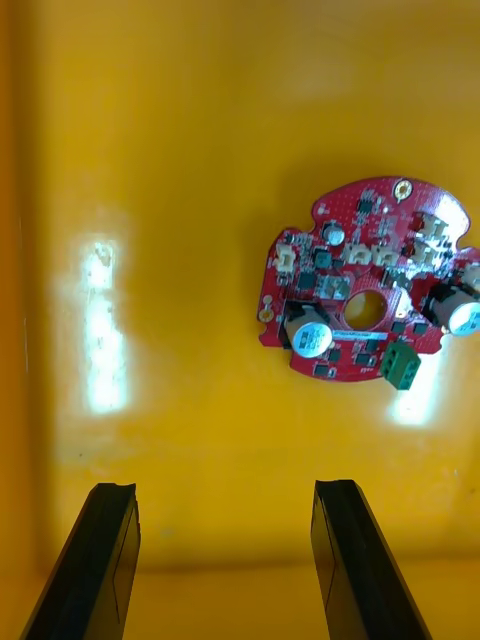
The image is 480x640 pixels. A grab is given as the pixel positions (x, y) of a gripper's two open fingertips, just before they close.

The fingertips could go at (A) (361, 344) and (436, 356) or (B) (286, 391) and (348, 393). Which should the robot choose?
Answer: A

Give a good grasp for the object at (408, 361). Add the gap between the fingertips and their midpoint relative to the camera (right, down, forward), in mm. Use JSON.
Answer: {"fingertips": [[362, 362], [426, 362]], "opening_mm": 31, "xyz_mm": [73, 23, 173]}

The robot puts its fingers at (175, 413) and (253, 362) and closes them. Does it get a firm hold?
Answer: No

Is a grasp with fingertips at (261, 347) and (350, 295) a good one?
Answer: Yes

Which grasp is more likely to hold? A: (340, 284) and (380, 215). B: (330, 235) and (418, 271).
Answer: A

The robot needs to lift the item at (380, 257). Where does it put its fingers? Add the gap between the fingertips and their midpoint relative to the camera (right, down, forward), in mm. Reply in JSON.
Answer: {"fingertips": [[354, 286], [377, 216]], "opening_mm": 28, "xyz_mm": [51, -22, 149]}

